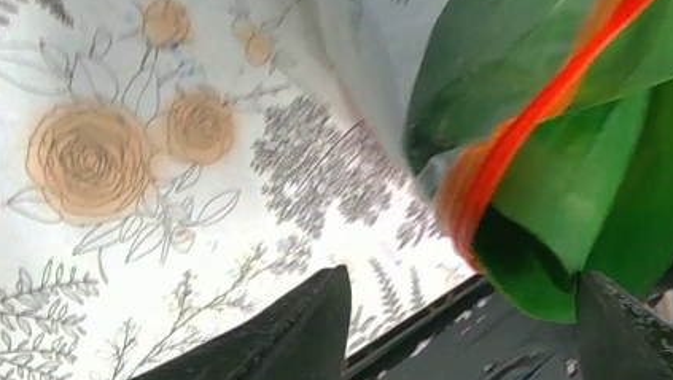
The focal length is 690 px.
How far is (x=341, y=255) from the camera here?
312 mm

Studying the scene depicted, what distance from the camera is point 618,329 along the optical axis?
0.104m

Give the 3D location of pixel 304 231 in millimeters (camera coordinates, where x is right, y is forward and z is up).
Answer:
(-12, 300, -18)

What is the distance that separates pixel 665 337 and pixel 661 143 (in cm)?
11.1

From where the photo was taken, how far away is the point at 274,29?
29.4 cm

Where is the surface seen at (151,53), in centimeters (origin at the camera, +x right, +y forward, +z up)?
(-6.4, 26.1, 4.9)

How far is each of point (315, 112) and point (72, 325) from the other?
0.127 m

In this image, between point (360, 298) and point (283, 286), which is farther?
point (360, 298)

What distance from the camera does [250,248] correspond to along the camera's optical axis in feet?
0.928

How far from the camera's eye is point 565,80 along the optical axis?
0.138m

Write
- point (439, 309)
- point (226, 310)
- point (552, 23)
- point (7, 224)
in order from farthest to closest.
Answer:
point (439, 309) → point (226, 310) → point (7, 224) → point (552, 23)

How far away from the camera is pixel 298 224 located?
0.975 ft

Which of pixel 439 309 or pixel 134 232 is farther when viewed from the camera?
pixel 439 309

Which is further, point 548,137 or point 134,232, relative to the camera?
point 134,232

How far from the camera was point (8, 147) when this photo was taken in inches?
9.10

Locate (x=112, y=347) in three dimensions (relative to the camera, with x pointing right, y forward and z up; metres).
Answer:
(-0.074, 0.248, -0.053)

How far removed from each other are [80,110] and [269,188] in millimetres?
77

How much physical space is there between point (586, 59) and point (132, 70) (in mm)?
171

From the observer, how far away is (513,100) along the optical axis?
0.466 ft

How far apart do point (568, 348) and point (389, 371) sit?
0.155m

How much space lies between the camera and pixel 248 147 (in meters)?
0.284

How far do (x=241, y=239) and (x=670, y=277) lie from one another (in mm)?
326

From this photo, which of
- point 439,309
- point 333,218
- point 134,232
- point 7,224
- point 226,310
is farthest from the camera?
point 439,309
